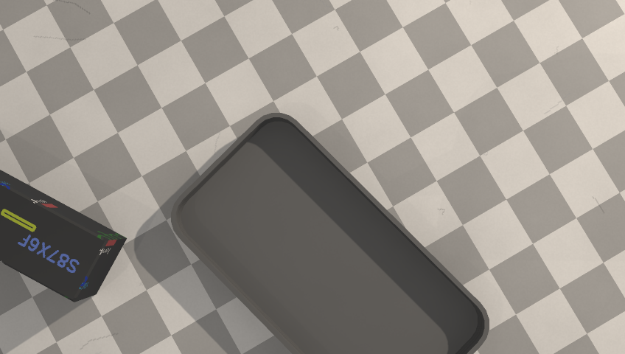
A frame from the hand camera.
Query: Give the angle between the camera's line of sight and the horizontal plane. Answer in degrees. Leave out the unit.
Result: 86
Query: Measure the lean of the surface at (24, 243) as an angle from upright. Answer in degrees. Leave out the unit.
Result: 90
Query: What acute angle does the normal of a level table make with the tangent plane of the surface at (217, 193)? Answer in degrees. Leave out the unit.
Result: 90
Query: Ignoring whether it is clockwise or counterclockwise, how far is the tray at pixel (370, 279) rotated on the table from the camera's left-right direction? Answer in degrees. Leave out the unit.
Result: 45
